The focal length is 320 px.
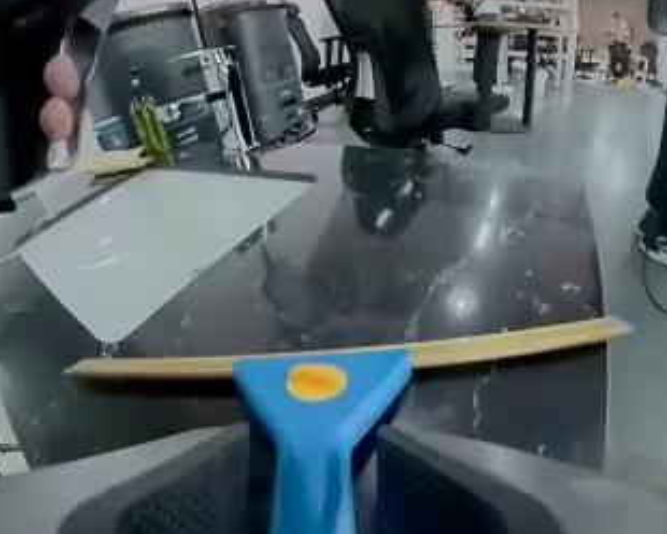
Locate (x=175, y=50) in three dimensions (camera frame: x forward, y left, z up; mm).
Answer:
(1237, 707, 1003)

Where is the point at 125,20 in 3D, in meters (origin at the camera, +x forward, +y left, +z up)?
(1.015, 0.844, 1.044)

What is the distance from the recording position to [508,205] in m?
0.294

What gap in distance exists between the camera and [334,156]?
18.08 inches

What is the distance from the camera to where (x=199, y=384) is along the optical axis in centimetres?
17.5

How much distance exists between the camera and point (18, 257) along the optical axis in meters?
0.351

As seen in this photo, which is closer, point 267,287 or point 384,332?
point 384,332

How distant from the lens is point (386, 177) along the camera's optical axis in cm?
37.3

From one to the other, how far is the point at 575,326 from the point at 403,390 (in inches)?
4.42

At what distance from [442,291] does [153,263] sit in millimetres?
259

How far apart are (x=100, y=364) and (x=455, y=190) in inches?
13.90

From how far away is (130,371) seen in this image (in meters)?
0.174

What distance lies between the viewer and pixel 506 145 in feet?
6.462

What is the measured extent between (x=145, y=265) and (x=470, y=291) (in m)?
0.286

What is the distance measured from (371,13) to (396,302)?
107.7 centimetres

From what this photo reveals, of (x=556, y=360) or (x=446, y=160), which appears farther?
(x=446, y=160)

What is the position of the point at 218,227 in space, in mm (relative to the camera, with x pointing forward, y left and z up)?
(330, 122, 43)

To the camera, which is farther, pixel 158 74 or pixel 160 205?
pixel 158 74

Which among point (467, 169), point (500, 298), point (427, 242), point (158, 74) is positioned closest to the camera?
point (500, 298)

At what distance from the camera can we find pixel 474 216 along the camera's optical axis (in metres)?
0.287

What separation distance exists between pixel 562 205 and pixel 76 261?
52.5cm

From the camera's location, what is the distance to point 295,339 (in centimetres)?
19.7

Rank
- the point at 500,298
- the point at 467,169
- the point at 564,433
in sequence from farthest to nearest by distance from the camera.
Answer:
the point at 467,169, the point at 500,298, the point at 564,433
